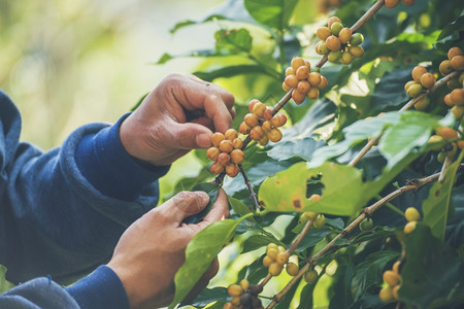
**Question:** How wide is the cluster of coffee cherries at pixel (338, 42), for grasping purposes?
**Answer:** 5.5 cm

